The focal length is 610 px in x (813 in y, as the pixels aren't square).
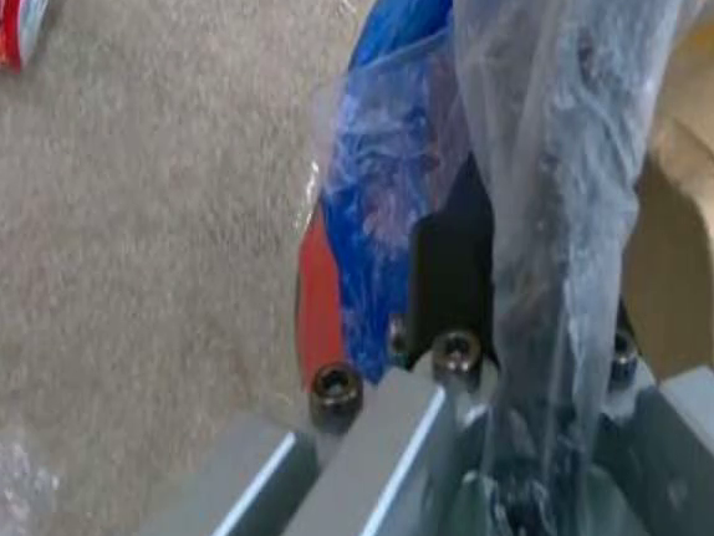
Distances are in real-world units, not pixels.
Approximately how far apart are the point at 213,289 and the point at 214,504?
330mm

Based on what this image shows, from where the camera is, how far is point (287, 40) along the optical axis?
0.451 m

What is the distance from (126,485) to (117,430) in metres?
0.022

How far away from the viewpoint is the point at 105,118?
0.366m

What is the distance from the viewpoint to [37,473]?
0.327 metres

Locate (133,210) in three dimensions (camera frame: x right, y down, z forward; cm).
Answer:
(-12.7, -2.6, 37.0)

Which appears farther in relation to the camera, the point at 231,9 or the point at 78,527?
the point at 231,9

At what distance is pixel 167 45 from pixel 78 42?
0.168ft

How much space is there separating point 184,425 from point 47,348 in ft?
0.257

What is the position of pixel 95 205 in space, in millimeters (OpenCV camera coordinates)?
(-143, -27, 357)

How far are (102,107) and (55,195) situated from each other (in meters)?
0.047

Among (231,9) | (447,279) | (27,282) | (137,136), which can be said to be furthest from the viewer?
(231,9)

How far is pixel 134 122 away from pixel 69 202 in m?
0.052

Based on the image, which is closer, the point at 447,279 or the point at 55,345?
the point at 447,279

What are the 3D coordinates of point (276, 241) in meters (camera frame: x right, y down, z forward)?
(-0.053, -0.014, 0.424)

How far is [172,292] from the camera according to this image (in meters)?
0.377

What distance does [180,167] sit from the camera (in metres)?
0.390

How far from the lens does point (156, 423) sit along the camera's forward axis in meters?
0.363

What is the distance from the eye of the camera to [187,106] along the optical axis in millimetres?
397

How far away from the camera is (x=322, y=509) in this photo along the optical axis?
7.0cm

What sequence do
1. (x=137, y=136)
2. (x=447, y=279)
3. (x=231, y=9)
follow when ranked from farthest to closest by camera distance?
1. (x=231, y=9)
2. (x=137, y=136)
3. (x=447, y=279)

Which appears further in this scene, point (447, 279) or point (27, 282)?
point (27, 282)

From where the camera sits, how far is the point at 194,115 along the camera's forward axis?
0.399 meters
